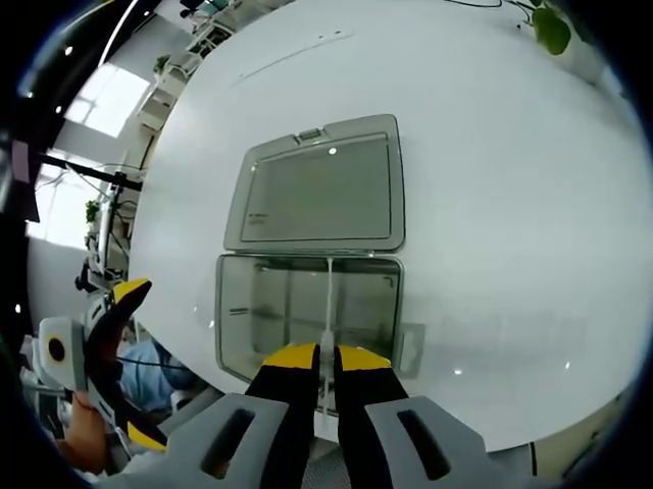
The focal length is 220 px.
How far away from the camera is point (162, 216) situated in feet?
1.195

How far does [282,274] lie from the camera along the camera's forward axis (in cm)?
20.4

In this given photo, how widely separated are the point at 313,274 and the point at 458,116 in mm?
206

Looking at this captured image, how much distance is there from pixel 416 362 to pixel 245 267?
0.574ft

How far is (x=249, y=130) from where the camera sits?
266 mm

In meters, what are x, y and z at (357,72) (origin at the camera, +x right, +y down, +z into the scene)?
(0.038, -0.223, 0.203)

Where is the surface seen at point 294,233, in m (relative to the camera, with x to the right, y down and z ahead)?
(-0.027, -0.012, 0.173)

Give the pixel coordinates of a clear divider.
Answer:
(328,340)

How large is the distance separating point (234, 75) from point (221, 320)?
1.716 ft

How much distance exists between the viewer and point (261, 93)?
0.910 ft

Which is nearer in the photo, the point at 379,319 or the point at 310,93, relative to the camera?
the point at 379,319

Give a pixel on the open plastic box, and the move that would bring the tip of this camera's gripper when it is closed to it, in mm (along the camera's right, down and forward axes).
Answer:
[221,307], offset (-103, -7, 55)

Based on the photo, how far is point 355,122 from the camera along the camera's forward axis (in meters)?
0.159

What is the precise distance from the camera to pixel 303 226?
0.171m

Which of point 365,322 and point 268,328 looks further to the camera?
point 268,328

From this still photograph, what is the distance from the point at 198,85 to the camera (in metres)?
0.478

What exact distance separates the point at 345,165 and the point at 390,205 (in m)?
0.054

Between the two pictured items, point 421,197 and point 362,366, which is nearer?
point 362,366

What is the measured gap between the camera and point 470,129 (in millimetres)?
143
